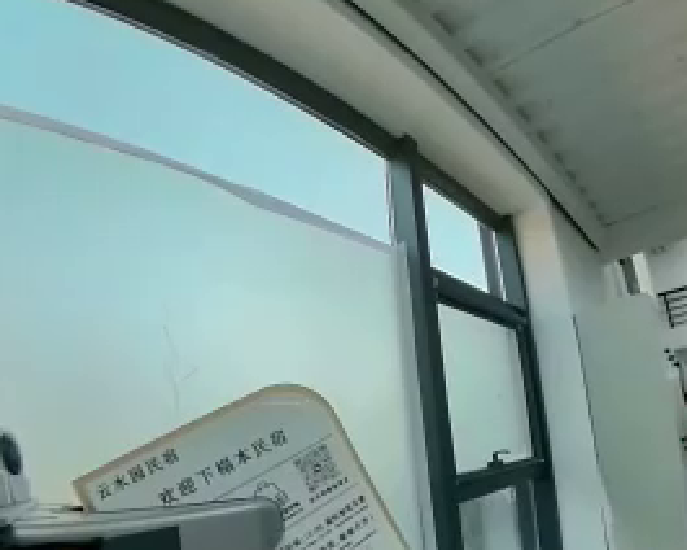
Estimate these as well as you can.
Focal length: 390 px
1. Does the spot at pixel (659, 242) sit beyond the 19 feet mark from the camera? Return a boolean.
false
2. Point to the card stand.
(244, 483)
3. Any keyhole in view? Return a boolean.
false
